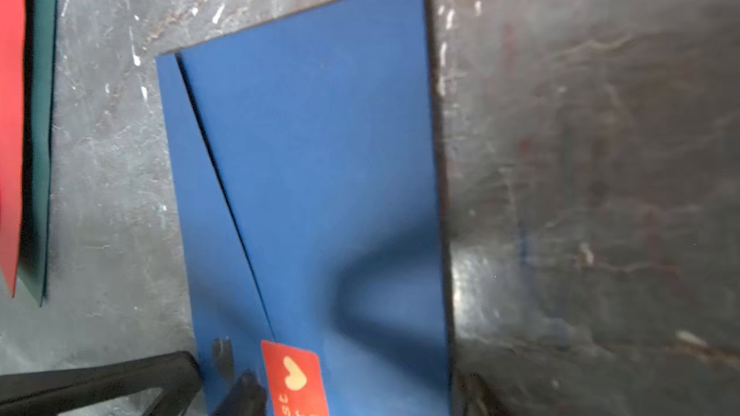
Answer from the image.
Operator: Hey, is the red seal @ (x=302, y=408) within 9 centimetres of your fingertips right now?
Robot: Yes.
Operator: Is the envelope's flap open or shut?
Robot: Shut
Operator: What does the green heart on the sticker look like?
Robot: The heart on the sticker isn't green; it is a pale cream or yellowish colour.
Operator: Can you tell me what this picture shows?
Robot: A blue envelope with a red heart sticker lies on a scuffed grey surface, with red and dark green flat items at the left edge and black gripper parts at the bottom.
